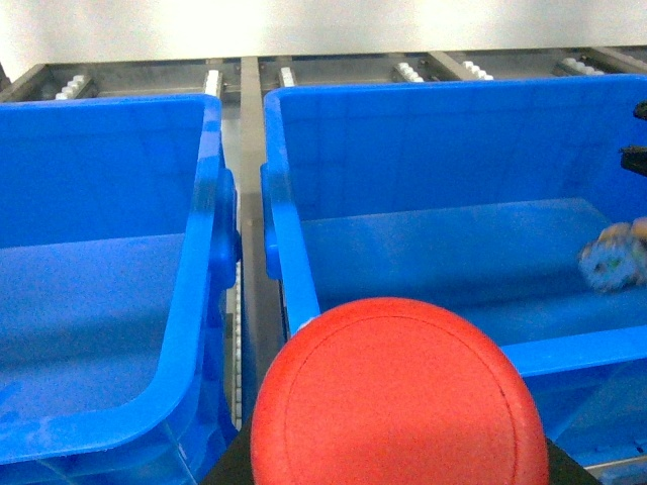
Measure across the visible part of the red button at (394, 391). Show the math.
Actual size ≈ 4.8 cm
Edges: (260, 391), (529, 391)
Apparent size = 529 - 260 = 269 px
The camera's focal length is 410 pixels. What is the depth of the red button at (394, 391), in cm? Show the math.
Depth = focal length × actual size / apparent size = 410 × 4.8 / 269 = 7.3 cm
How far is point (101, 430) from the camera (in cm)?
14.1
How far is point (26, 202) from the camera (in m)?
0.409
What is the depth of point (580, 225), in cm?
50.0
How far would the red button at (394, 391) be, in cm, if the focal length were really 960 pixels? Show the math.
Depth = focal length × actual size / apparent size = 960 × 4.8 / 269 = 17.1 cm
